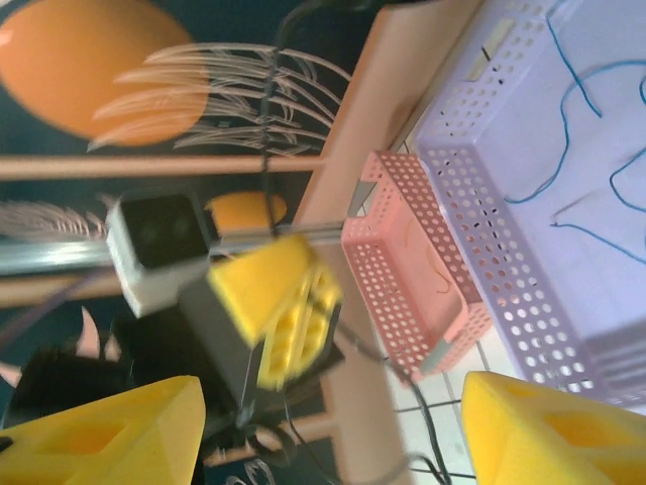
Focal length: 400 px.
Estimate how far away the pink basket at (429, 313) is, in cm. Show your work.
True size ≈ 31.3 cm
Opposite edges: (364, 170), (452, 366)
Apparent size = √((452 - 364)² + (366 - 170)²) = 215 px
Depth = focal length × true size / apparent size = 400 × 31.3 / 215 = 58.2 cm
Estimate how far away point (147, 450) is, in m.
0.068
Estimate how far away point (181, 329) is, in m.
0.186
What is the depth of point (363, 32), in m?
0.494
